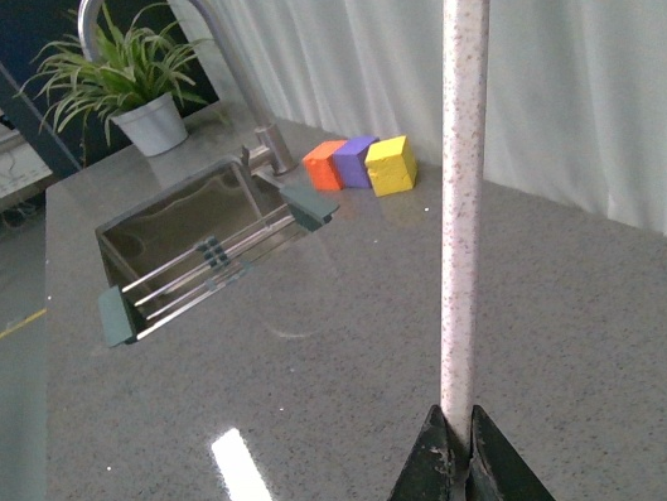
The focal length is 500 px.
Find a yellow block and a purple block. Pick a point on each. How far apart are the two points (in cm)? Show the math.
Yellow block: pixel (391, 163), depth ≈ 73.6 cm
Purple block: pixel (348, 157), depth ≈ 78.0 cm
Gap in the image plane ≈ 7.1 cm
Depth gap = 78.0 - 73.6 = 4.4 cm
Distance = sqrt(gap in the image plane^2 + depth gap^2) = sqrt(7.1^2 + 4.4^2) = 8.4 cm
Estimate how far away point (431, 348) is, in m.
0.488
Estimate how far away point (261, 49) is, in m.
1.159
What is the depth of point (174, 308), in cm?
77.1
